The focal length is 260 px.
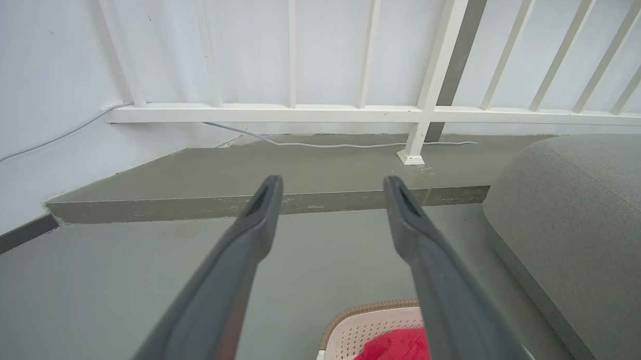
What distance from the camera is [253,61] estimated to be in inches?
32.21

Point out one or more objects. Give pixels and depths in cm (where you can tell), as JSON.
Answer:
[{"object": "railing", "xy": [324, 113], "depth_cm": 68.7}, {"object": "wall", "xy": [53, 68], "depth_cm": 50.0}, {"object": "cable", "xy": [329, 146]}]

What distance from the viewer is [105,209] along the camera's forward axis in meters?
0.639

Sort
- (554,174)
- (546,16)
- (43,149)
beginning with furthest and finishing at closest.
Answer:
(546,16) → (43,149) → (554,174)

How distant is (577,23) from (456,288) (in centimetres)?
98.7

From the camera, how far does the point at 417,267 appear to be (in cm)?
7.6

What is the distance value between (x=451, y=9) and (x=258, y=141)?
676 mm

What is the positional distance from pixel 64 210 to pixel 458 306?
0.883 m

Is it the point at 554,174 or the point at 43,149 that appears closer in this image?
the point at 554,174

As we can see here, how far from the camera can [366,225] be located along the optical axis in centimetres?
70.9

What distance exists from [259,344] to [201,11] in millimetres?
682

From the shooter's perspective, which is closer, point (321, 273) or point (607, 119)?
point (321, 273)

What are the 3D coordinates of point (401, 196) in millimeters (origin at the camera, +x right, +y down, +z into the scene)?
(30, 6, 93)

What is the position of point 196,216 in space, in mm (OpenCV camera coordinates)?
(-330, 98, 689)

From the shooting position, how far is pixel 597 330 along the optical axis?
1.223 feet

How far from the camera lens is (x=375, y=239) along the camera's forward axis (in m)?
0.673

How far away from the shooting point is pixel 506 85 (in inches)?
33.49

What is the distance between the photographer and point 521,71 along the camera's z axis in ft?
2.725
